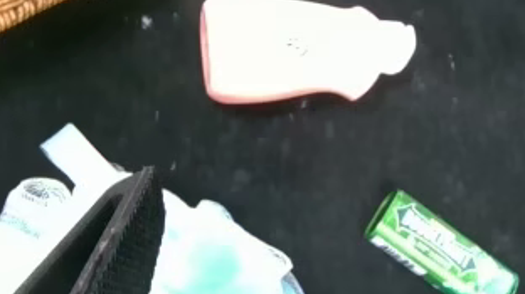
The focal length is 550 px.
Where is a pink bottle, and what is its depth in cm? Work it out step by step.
Pixel: (290, 47)
Opposite edges: (307, 2), (307, 93)
Apparent size = 93 - 2 = 91 px
Physical size ~ 4.6 cm
Distance = focal length * physical size / apparent size = 550 * 4.6 / 91 = 27.8 cm
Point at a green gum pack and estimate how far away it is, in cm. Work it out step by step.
Pixel: (414, 237)
Opposite edges: (427, 280), (460, 233)
Apparent size = sqrt((460 - 427)**2 + (280 - 233)**2) = 57 px
Physical size ~ 2.9 cm
Distance = focal length * physical size / apparent size = 550 * 2.9 / 57 = 28.0 cm
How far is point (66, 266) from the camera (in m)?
0.087
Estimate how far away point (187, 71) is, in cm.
27.7
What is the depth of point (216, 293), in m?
0.163
